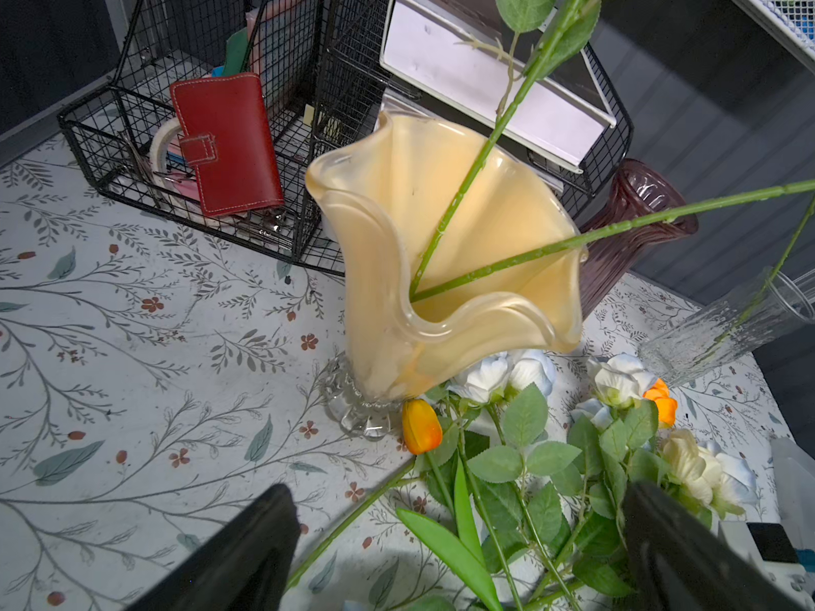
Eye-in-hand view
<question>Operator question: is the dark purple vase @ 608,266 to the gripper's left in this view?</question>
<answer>No</answer>
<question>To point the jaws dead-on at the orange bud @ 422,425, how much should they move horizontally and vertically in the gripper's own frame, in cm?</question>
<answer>3.1 cm to the left, 13.5 cm down</answer>
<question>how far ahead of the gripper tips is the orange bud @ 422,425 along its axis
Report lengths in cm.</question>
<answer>16.0 cm</answer>
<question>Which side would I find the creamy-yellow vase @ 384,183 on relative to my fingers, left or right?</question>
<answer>Left</answer>
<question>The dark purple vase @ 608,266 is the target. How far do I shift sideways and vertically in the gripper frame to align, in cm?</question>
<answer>16.6 cm to the right, 4.6 cm down</answer>
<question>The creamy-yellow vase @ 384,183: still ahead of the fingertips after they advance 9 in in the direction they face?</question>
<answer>No</answer>
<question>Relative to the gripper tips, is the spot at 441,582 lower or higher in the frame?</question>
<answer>Lower</answer>
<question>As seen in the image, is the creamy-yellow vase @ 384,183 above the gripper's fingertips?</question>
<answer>Yes</answer>
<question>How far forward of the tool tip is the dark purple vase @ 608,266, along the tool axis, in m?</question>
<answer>0.291 m</answer>
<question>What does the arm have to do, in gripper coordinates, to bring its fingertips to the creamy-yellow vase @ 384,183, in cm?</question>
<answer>3.9 cm to the left, 5.9 cm up, 13.0 cm forward</answer>
